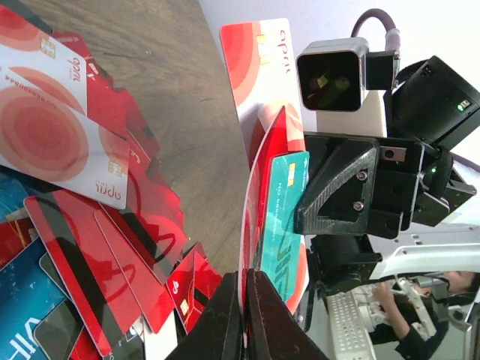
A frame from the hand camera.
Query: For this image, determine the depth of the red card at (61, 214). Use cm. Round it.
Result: 15 cm
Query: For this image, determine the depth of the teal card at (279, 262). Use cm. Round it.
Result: 14 cm
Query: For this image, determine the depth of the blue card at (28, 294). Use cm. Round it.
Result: 13 cm
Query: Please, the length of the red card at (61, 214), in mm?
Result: 86 mm
